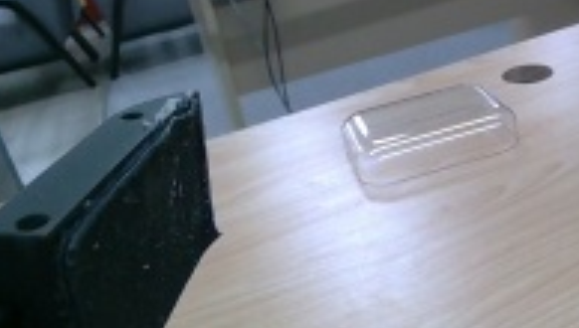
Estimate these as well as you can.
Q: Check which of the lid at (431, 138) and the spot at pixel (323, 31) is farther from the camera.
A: spot at pixel (323, 31)
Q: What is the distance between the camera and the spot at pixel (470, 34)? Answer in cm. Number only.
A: 152.2
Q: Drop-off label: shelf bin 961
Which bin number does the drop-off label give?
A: bin 961
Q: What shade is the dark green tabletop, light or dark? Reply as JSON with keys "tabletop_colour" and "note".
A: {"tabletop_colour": "light wood", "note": "The tabletop isn't dark green, it's a light wood grain."}
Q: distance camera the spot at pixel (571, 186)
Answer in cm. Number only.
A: 42.3
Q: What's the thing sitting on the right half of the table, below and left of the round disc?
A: clear plastic lid or tray
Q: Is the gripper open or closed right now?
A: I can't tell, since only one dark finger-like part is visible at the left edge.
